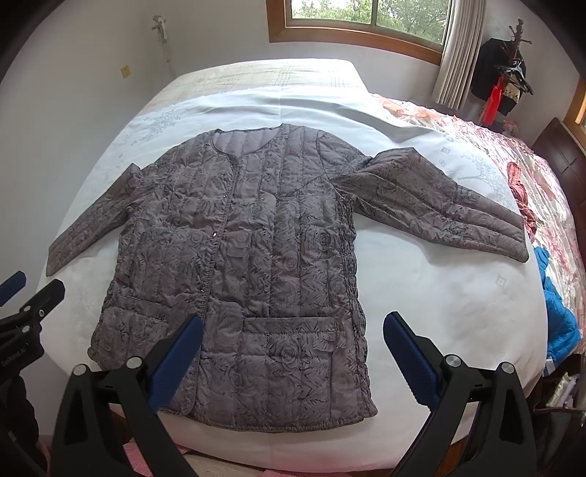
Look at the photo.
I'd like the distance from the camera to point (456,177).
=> Roughly 38.1 centimetres.
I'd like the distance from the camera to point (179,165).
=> Roughly 43.4 centimetres.
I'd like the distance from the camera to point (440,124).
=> Roughly 104.3 centimetres.
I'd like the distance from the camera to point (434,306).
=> Roughly 27.5 centimetres.
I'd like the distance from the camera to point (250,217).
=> Roughly 34.4 centimetres.
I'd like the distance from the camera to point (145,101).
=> Roughly 116.5 centimetres.
